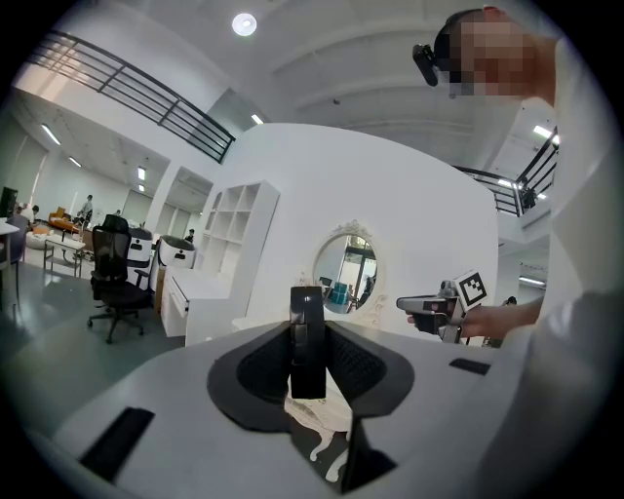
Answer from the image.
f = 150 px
(1) How far off is the slim black makeup case from whoever took this picture (metres)? Digits only.
Solution: 0.101
